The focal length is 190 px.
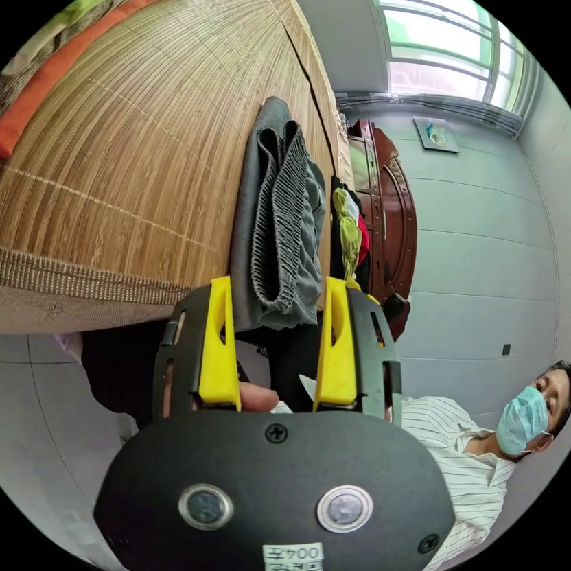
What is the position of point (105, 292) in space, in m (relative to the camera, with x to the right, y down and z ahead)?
(-0.107, 0.004, 0.084)

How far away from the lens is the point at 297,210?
247mm

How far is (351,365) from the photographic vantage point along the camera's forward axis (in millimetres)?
72

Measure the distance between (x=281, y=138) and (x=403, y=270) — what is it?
182.1cm

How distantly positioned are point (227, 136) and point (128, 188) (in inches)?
5.67

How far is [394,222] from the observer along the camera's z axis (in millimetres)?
1716

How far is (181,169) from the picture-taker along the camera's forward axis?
129mm

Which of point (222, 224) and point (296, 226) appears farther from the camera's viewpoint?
point (296, 226)

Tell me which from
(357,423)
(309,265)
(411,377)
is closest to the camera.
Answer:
(357,423)

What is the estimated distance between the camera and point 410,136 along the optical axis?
1.76 meters

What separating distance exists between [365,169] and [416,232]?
2.689 ft

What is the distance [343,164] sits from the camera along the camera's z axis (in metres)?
1.51

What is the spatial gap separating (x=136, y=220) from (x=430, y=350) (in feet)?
7.42

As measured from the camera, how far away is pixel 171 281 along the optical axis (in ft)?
0.44

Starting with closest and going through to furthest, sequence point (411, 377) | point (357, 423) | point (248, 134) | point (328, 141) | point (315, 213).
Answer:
point (357, 423)
point (248, 134)
point (315, 213)
point (328, 141)
point (411, 377)

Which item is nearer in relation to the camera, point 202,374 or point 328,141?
point 202,374

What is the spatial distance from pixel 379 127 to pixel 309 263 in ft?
9.54

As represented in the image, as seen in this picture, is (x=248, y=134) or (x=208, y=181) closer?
(x=208, y=181)

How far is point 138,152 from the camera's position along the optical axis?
89 millimetres

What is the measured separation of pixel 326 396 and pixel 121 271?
0.429 feet

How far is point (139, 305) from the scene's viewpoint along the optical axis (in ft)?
0.36

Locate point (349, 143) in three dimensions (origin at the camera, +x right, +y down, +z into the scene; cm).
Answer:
(72.9, -154.8, 173.2)

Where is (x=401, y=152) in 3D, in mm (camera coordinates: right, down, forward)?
(1459, -1614, 1803)
